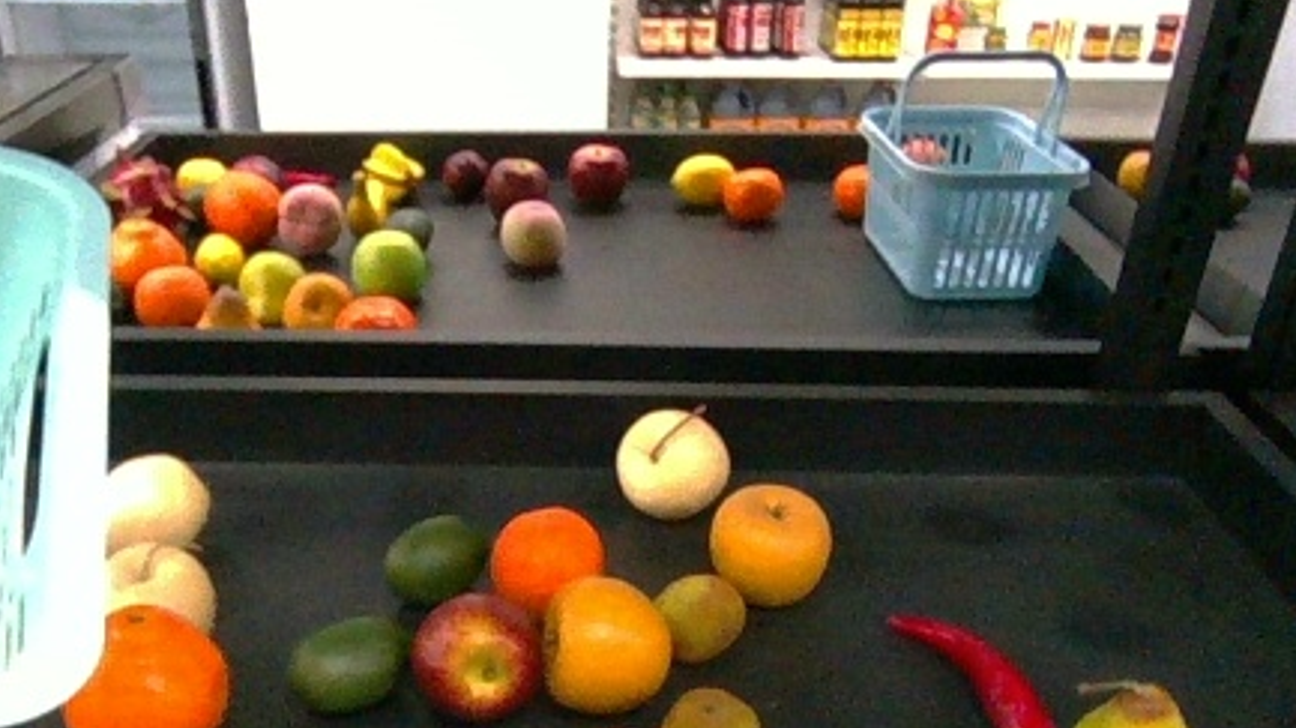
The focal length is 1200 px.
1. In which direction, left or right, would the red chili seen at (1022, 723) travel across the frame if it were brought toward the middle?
Left
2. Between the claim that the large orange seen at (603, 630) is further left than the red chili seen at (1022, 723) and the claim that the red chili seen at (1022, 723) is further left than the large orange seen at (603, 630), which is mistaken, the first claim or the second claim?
The second claim
